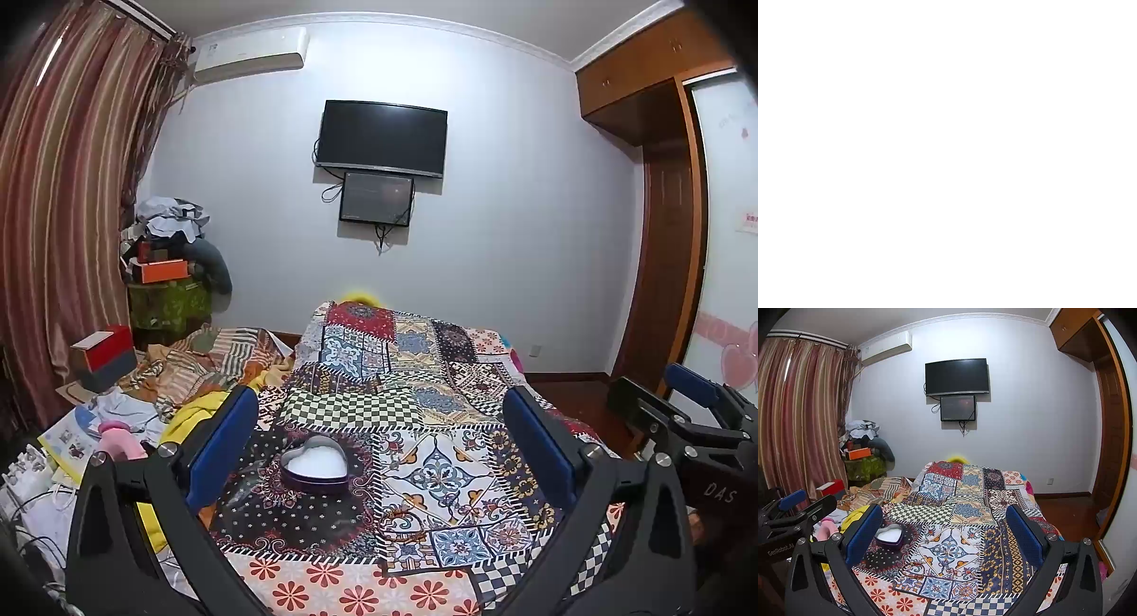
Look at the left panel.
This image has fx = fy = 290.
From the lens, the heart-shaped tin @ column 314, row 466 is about 36.3 cm away.
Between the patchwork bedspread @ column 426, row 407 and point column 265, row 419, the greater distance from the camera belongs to the patchwork bedspread @ column 426, row 407.
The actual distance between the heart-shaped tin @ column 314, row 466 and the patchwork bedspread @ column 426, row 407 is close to 27.1 cm.
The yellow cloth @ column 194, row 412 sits 48.3 cm from the camera.
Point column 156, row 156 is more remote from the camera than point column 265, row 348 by 34.3 cm.
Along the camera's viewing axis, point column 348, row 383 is 75.3 cm out.
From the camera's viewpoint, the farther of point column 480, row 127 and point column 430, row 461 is point column 480, row 127.
